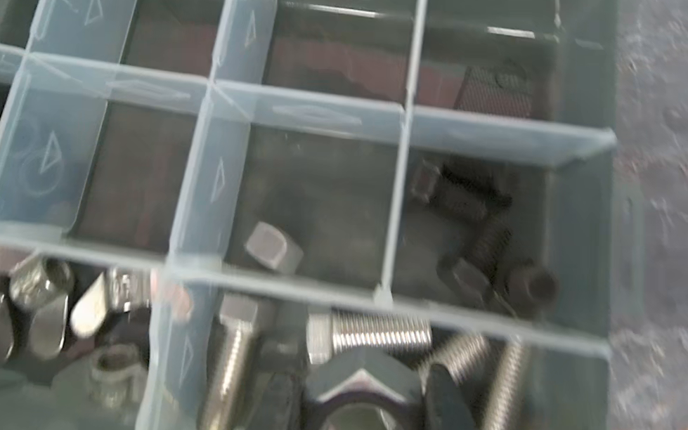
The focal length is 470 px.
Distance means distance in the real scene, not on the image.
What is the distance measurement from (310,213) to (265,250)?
0.03m

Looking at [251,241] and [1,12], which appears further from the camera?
[1,12]

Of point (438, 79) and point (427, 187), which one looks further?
point (438, 79)

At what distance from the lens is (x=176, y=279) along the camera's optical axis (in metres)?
0.17

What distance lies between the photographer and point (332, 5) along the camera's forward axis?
224mm

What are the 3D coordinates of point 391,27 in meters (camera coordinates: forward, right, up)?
(0.223, 0.024, 0.088)

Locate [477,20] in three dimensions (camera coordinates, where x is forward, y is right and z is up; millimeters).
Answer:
(215, 65, 88)

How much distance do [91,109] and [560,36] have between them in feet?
0.73

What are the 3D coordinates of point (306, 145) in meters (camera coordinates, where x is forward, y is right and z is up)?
(0.222, -0.018, 0.032)

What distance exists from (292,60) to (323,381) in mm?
168

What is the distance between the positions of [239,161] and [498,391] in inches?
5.48

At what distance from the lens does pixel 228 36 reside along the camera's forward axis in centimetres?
17.5

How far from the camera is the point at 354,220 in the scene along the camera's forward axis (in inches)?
8.57

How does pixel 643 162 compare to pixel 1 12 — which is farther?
pixel 1 12

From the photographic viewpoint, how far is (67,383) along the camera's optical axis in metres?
0.21

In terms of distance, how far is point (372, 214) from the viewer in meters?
0.22

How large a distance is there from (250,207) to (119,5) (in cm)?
11.3

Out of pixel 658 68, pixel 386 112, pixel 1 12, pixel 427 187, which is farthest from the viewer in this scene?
pixel 1 12

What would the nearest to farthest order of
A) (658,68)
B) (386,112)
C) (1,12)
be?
(386,112) → (658,68) → (1,12)

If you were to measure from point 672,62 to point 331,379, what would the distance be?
0.736ft

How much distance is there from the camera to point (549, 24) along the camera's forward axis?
20.9 cm

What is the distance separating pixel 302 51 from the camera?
0.741 ft

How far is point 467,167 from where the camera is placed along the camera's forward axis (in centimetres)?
20.4
